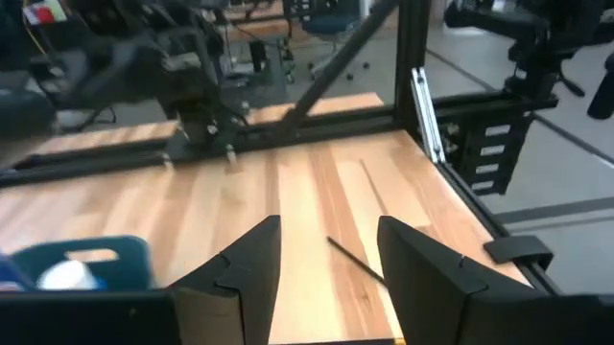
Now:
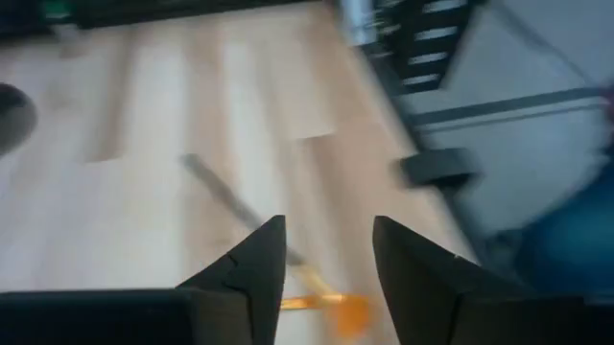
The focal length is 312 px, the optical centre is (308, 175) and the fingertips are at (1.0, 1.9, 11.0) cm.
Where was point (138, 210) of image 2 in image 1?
[300, 274]
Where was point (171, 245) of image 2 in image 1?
[328, 298]
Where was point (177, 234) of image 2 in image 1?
[331, 290]
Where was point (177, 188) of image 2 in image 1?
[325, 260]
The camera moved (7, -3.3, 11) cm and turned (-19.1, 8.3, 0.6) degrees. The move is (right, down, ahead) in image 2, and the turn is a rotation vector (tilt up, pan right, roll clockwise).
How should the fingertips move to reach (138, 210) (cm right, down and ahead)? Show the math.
Match in image 1: (300, 274)
Lens distortion: small
Corrected for the turn = (300, 274) rotated by (19.1, -8.3, -0.6) degrees = (256, 168)
Disparity in x = 256 − 138 = 118 px
Pixels from centre = 256 − 308 = -52 px
Depth = (focal length × move right − pixels from centre × move ahead) ÷ disparity = (312 × 7 − (-52) × 11) ÷ 118 = (2184 − (-572)) ÷ 118 = 2756 ÷ 118 = 23.4 cm
Right of the camera = (x − centre x) × depth ÷ focal length = (138 − 308) × 23.4 ÷ 312 = -12.7 cm
Down from the camera = (y − centre y) × depth ÷ focal length = (210 − 175) × 23.4 ÷ 312 = 2.6 cm
From the fingertips = (right, down, depth) − fingertips = (-12.7, 2.6, 23.4) − (1.0, 1.9, 11.0) = (-13.7, 0.7, 12.4) cm
Between the fingers? no
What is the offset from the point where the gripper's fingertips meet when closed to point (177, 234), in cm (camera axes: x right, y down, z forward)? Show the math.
Match in image 1: (331, 290)
Lens distortion: small
Corrected for the turn = (331, 290) rotated by (19.1, -8.3, -0.6) degrees = (286, 181)
Disparity in x = 286 − 177 = 109 px
Pixels from centre = 286 − 308 = -22 px
Depth = (focal length × move right − pixels from centre × move ahead) ÷ disparity = (312 × 7 − (-22) × 11) ÷ 109 = (2184 − (-242)) ÷ 109 = 2426 ÷ 109 = 22.3 cm
Right of the camera ≈ -9.5 cm
Down from the camera ≈ 4.2 cm
From the fingertips = (right, down, depth) − fingertips = (-9.5, 4.2, 22.3) − (1.0, 1.9, 11.0) = (-10.5, 2.3, 11.3) cm
Between the fingers? no
